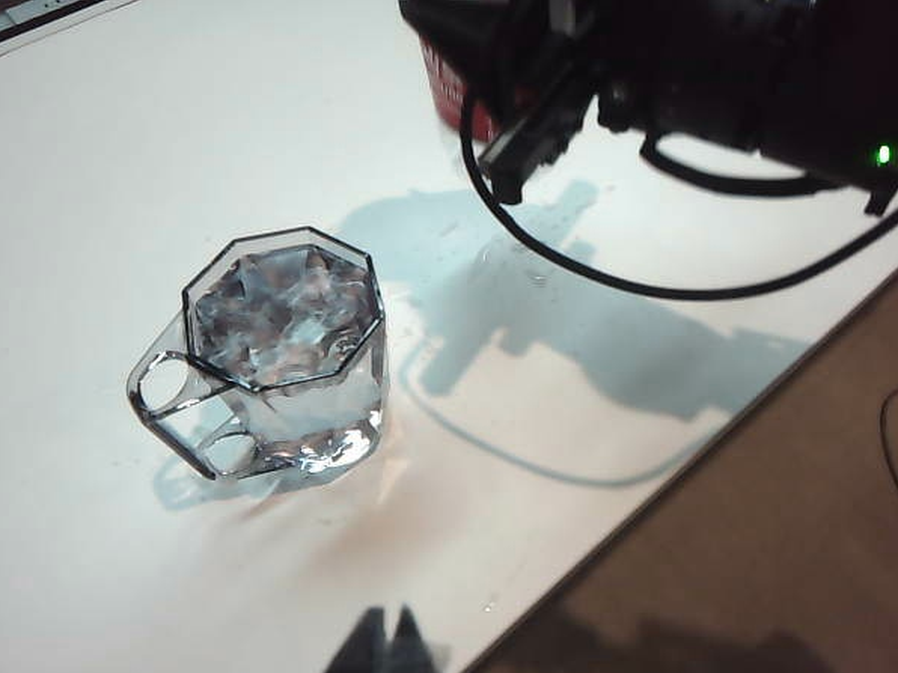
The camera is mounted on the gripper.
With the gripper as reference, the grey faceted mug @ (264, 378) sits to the left.
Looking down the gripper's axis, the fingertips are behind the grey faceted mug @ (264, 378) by 17.2 centimeters.
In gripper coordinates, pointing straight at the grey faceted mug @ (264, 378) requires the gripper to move down.
